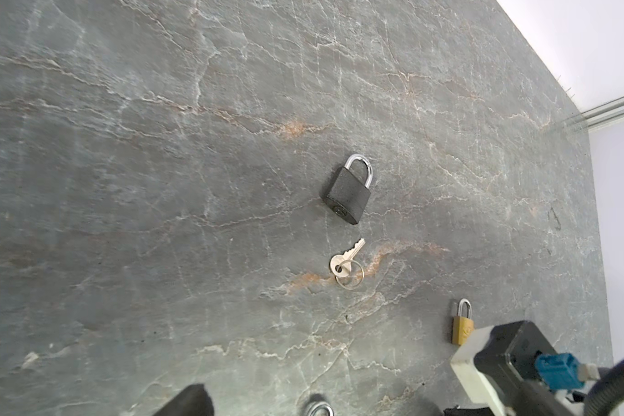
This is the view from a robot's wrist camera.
- Does a band rising from the image's bottom edge touch the black padlock near (347, 188) before it touches the brass padlock near (462, 323)?
- no
- From the camera's view, which side of the black padlock near (347, 188) should I push, right or left, to slide it away from the brass padlock near (462, 323)?
- right
- If a vertical line is drawn on the image halfway between the brass padlock near (462, 323) and the black padlock near (347, 188), is the black padlock near (347, 188) to its right or left?
- left
- If a gradient fades the image to black at its top edge, which of the black padlock near (347, 188) or the ringed key near (346, 265) would be dimmed more?
- the black padlock
